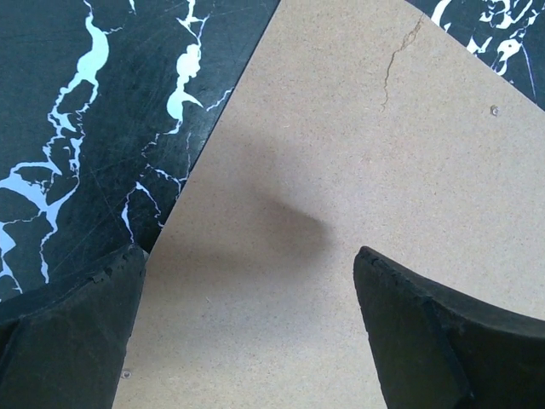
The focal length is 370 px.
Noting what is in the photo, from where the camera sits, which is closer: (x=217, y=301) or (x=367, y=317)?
(x=367, y=317)

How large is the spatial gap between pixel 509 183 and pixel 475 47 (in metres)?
0.069

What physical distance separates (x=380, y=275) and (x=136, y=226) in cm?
9.4

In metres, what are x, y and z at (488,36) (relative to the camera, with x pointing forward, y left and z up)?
(0.171, -0.098, 0.076)

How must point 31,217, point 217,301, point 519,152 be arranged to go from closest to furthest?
point 31,217 < point 217,301 < point 519,152

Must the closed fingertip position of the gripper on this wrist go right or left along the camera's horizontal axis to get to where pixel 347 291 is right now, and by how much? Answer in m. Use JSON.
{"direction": "right", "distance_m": 0.045}

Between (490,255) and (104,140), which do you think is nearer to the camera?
(104,140)

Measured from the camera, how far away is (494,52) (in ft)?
0.569

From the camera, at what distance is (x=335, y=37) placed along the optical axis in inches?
5.95

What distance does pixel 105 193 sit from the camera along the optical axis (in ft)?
0.458

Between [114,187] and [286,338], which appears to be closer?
[114,187]

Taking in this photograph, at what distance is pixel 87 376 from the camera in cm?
9.5

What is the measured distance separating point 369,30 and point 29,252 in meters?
0.162

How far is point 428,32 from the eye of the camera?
6.39 inches

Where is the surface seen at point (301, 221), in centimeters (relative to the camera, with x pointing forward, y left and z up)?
(16.2, -1.3, -0.8)

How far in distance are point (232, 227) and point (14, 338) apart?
0.095m

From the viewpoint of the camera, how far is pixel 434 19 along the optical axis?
16.2 cm

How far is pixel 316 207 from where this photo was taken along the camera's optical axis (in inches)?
6.41

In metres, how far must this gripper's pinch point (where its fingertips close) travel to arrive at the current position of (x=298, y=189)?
0.034

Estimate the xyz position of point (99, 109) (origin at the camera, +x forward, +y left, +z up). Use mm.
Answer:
(133, 64, 35)

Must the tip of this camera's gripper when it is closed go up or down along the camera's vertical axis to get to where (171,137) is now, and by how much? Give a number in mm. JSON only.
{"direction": "up", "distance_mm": 45}

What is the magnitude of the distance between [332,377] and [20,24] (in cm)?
19.7

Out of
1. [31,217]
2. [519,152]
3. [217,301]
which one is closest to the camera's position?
[31,217]

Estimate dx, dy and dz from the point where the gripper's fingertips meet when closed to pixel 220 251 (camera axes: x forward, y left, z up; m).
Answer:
(0.006, 0.012, -0.001)

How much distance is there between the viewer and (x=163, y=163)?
0.143m

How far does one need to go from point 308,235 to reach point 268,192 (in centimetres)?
2.7

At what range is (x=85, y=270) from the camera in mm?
108
